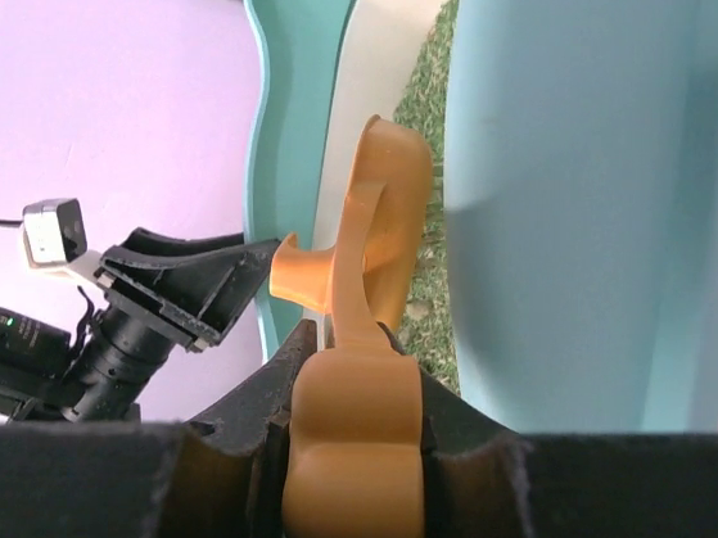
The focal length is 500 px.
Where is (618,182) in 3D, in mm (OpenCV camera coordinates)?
(66, -22, 129)

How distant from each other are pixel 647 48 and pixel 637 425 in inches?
3.85

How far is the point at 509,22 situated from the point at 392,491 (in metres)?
0.115

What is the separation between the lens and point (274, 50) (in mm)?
373

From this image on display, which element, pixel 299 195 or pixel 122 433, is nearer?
pixel 122 433

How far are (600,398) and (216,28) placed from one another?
89.0 centimetres

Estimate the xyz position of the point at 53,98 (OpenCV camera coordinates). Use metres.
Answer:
(-0.463, -0.258, 0.743)

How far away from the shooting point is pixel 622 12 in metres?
0.127

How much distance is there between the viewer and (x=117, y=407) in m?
0.386

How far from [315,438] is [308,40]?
1.245ft

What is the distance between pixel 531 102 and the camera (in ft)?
0.416

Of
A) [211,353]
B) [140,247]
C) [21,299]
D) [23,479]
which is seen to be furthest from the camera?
[211,353]

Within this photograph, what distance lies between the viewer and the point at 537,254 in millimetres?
128

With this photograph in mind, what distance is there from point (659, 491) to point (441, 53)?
0.415m

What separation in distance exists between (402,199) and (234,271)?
21.2 centimetres

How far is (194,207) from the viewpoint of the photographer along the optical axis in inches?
33.16

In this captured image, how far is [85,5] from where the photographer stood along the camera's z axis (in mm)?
755

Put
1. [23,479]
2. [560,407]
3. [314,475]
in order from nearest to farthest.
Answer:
1. [23,479]
2. [314,475]
3. [560,407]

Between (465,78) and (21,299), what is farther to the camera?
(21,299)

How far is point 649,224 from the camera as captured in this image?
0.428ft

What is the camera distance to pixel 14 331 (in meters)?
0.346

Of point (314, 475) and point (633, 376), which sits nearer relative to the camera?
point (314, 475)

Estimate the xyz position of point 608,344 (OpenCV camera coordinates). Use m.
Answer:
(0.064, 0.019, 0.129)
